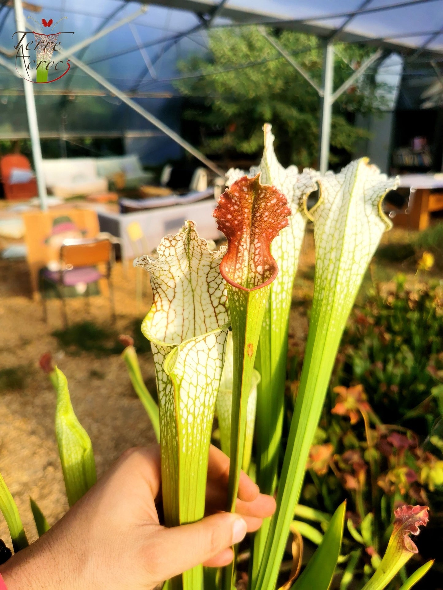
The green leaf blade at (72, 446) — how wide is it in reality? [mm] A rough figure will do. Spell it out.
twenty-two millimetres
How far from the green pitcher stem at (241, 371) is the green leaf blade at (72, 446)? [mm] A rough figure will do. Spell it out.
one hundred thirty-six millimetres
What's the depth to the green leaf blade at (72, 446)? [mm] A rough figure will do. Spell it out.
three hundred thirty-nine millimetres
